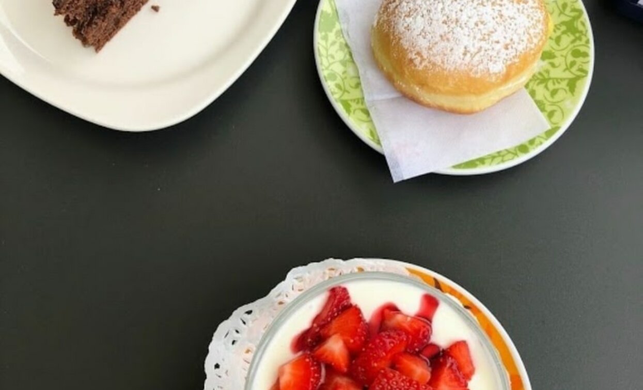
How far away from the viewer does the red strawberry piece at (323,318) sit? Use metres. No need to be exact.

0.44

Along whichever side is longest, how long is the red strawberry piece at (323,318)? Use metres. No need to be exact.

0.03

